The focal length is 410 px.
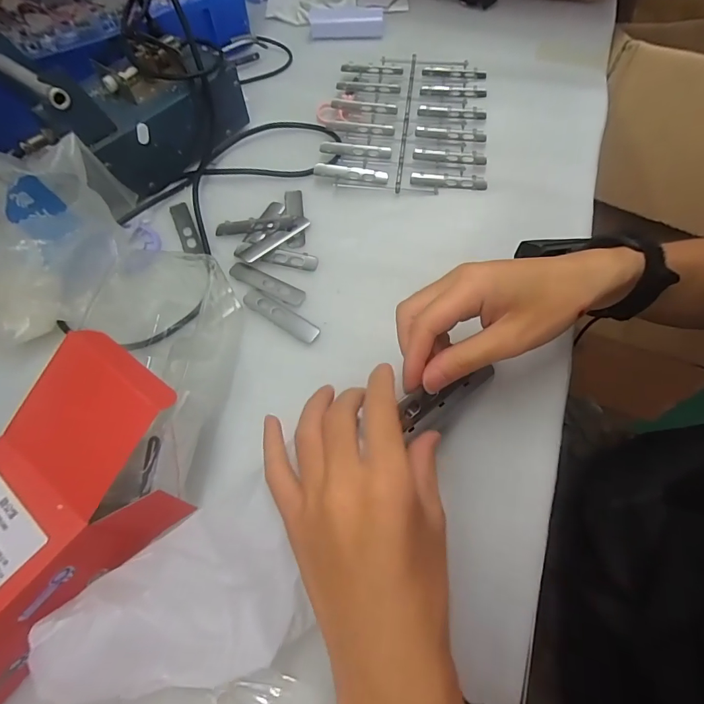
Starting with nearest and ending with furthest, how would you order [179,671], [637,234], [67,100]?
[179,671], [67,100], [637,234]

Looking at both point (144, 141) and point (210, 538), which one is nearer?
point (210, 538)

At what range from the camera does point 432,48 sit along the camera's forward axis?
0.53m

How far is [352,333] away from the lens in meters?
0.35

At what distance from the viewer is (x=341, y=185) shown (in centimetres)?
42.6

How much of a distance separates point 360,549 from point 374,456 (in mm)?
40

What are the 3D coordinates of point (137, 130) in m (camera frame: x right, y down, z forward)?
(-0.204, -0.210, 0.390)

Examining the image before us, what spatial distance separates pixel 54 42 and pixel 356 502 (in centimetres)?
53.1

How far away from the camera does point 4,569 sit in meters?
0.21

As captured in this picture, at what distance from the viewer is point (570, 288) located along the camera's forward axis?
0.24 m

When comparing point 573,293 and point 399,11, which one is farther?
point 399,11

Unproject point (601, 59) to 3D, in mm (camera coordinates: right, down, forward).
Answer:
(318, -371, 523)

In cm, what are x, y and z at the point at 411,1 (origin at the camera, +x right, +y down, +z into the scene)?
(8.9, -52.6, 61.9)

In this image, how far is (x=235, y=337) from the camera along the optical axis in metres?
0.35

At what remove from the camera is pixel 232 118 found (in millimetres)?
467

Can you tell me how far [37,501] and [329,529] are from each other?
0.17m

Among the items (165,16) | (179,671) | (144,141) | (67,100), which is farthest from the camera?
(165,16)

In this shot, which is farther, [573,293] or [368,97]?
[368,97]

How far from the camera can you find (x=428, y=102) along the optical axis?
485mm

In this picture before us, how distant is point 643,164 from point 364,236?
41.0cm

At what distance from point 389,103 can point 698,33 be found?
540 millimetres

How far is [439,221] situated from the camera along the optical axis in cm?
40.3

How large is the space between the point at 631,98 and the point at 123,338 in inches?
25.24
